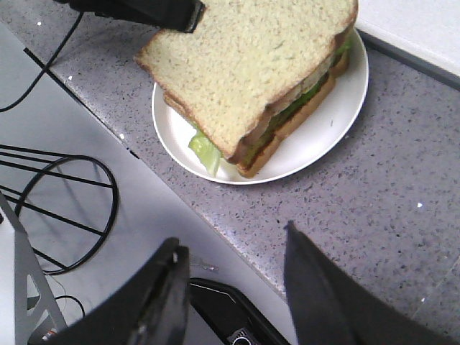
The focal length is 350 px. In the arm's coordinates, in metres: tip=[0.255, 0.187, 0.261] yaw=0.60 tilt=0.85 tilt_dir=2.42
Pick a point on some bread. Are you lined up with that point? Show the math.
Bread: pixel (253, 54)
Spot straight below the gripper: (295, 301)
Offset right in the image ~ -0.004 m
Offset up in the image ~ 0.150 m
Image right, in the arm's axes = (cos(yaw), sin(yaw)) = (cos(0.60), sin(0.60)) = (0.825, 0.565)
Image up, in the arm's axes = (-sin(yaw), cos(yaw)) = (-0.565, 0.825)
Move = offset right * image right + offset up * image up = -0.004 * (0.825, 0.565) + 0.150 * (-0.565, 0.825) = (-0.088, 0.121) m
Target = tip + move = (0.255, 0.187) + (-0.088, 0.121) = (0.167, 0.308) m
Distance to move = sqrt((-0.088)**2 + 0.121**2) = 0.150 m
Lined up (within 0.02 m)? 0.150 >= 0.02, so no
